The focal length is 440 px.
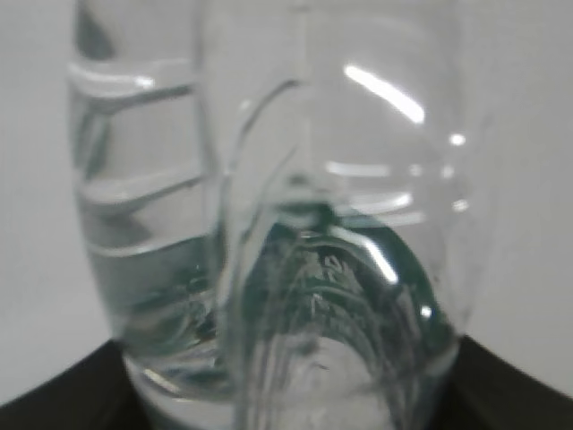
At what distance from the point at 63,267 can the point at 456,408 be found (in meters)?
0.302

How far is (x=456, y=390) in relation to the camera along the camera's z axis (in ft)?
0.224

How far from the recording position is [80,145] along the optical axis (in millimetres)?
310

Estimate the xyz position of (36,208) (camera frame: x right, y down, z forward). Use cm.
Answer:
(-16.0, 0.6, 28.0)

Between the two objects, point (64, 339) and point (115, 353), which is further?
point (64, 339)

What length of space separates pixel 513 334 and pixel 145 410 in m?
0.303

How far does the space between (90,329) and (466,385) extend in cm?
33.3

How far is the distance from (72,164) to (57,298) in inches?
3.66

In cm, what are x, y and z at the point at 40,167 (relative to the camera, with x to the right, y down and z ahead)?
(-15.8, -2.0, 28.2)

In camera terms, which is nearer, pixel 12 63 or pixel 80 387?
pixel 80 387

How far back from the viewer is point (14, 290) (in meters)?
0.268

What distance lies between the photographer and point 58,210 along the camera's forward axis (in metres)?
0.299

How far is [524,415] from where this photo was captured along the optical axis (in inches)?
2.37

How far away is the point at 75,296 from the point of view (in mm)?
322

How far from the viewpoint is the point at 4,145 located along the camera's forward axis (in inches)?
10.04

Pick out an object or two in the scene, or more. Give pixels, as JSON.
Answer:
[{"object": "bottle", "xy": [269, 225]}]

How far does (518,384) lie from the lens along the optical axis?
7.0 cm

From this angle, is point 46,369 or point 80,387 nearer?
point 80,387
